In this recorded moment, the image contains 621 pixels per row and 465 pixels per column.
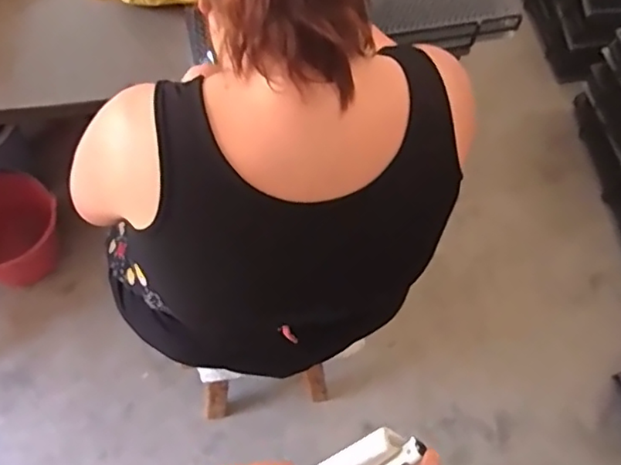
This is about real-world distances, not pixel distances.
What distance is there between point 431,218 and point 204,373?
585mm

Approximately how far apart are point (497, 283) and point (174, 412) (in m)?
0.932

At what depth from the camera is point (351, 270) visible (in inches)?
33.02

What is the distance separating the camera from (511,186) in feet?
5.876

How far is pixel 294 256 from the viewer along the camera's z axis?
808 mm

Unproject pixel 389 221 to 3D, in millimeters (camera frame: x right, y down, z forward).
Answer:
(105, -14, 805)

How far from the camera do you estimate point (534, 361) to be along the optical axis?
5.136ft

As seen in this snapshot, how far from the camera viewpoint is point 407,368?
1508mm

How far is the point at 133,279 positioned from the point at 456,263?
99.1 centimetres

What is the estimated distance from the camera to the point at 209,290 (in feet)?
2.759

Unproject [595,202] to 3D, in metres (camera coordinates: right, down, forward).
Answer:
(0.819, -0.081, 1.777)

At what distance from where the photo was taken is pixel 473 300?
1642mm

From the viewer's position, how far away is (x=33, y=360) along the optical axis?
1450 mm

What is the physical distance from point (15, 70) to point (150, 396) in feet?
2.639

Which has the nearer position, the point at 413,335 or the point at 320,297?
the point at 320,297

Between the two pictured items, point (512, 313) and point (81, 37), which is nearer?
point (81, 37)

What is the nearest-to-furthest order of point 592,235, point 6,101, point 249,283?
1. point 249,283
2. point 6,101
3. point 592,235

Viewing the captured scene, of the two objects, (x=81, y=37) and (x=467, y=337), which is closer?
(x=81, y=37)

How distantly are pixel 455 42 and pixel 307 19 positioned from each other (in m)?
0.709

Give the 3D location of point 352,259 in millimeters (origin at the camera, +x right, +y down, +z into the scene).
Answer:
(58, 39, 830)

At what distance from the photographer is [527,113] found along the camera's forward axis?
187.3cm

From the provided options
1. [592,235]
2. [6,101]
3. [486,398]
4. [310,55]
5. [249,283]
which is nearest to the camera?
[310,55]

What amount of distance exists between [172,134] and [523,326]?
1257 mm
